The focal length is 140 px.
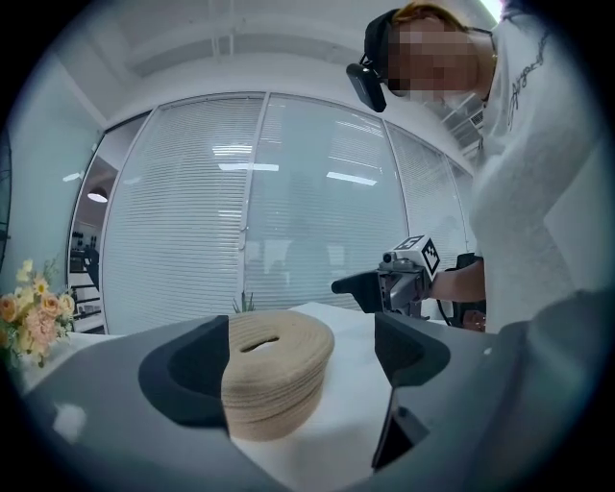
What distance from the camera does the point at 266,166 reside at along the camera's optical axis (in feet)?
2.58

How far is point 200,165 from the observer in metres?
0.70

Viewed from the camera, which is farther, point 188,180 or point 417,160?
point 417,160

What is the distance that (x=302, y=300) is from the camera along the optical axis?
0.73m

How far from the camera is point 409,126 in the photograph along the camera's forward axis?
3.917 ft

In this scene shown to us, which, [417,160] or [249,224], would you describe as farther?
[417,160]

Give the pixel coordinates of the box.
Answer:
(280, 371)

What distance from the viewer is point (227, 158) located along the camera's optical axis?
0.74 metres

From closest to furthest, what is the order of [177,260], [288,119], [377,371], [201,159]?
[377,371] < [177,260] < [201,159] < [288,119]

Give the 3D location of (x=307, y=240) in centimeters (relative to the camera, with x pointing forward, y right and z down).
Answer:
(78.0, -1.0, -2.3)

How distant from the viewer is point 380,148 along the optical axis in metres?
1.01

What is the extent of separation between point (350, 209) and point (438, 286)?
714mm

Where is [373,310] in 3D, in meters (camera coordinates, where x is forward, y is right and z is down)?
(0.273, 0.135, 0.138)

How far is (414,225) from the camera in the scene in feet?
3.19

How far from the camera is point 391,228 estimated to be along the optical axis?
35.95 inches

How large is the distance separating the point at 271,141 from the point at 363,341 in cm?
112.1

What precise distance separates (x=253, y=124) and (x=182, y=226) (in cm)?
82.1

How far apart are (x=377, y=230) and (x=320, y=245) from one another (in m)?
0.40
